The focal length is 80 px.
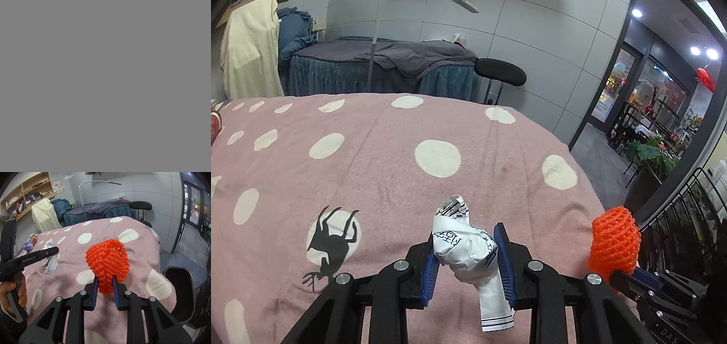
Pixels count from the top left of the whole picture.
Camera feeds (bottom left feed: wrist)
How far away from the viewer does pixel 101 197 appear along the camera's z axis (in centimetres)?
138.4

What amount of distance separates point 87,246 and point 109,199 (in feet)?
4.87

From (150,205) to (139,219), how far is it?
29.9cm

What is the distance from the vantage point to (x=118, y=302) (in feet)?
0.22

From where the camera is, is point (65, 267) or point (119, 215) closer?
point (65, 267)

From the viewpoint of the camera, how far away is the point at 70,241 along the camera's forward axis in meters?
0.36

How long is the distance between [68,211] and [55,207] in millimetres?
565

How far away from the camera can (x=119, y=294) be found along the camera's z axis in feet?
0.25

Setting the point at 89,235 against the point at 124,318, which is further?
the point at 89,235

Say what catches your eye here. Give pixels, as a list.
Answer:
- dark bin [180,295]
- orange foam net [107,262]

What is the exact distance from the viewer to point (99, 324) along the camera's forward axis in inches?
3.85

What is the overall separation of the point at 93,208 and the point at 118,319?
3.268 feet

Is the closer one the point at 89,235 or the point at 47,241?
the point at 89,235

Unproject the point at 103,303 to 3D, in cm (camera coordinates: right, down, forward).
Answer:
(-0.4, 8.1, 12.7)

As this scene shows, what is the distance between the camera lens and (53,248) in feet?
0.54

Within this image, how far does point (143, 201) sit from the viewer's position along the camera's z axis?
836 millimetres

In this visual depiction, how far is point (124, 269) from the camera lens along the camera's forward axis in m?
0.12

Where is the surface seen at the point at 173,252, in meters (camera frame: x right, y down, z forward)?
(1.143, -0.088, 1.009)
